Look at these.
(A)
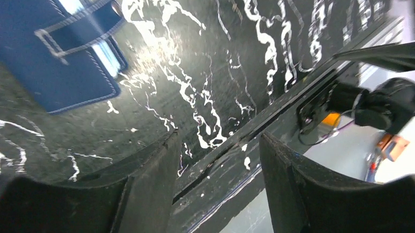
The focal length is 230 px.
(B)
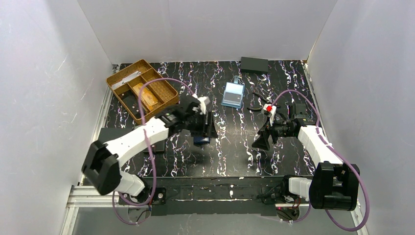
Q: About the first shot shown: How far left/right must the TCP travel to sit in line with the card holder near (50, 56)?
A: 12.6 cm left
